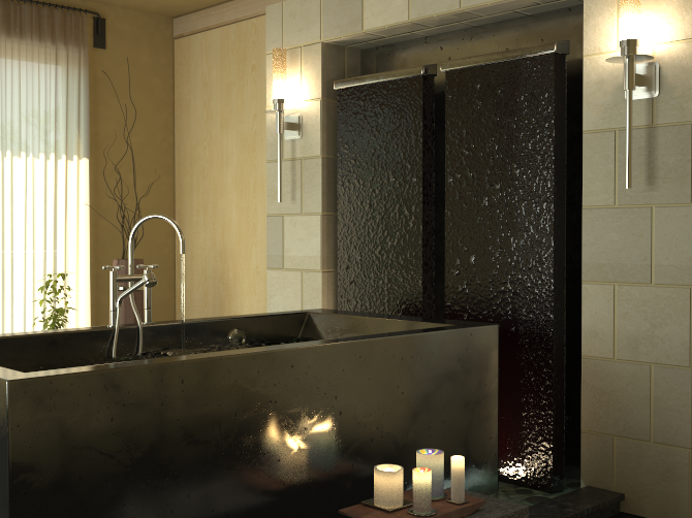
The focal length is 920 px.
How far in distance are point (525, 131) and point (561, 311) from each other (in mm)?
796

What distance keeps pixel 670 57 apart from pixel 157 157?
3792 millimetres

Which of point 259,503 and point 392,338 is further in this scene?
point 392,338

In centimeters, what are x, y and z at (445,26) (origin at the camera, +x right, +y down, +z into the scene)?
(49, -115, 456)

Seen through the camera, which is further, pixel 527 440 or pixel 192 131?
pixel 192 131

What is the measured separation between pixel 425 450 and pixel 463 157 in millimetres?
1625

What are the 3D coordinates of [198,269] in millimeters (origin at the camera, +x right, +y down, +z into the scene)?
(-1018, 75, 6285)

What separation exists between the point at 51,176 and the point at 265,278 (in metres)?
1.52

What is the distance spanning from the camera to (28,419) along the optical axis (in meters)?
2.36

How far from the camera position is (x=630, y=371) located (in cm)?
370

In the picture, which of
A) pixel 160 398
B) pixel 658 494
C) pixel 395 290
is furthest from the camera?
pixel 395 290

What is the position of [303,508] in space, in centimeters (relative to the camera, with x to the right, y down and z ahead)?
(-14, 83, 306)

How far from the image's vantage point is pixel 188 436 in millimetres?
2722

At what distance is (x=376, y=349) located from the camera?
10.8 ft

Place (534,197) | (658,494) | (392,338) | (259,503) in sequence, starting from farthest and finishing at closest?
(534,197) → (658,494) → (392,338) → (259,503)

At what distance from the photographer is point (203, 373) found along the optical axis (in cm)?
276

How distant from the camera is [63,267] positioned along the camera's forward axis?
5.83 m

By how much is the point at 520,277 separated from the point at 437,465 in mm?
1263

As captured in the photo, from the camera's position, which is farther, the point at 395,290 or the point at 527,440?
the point at 395,290

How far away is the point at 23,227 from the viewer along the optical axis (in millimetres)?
5634

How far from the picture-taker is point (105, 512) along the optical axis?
99.5 inches

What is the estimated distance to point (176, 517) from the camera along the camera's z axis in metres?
2.70

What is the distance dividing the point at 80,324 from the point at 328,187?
2.07 meters
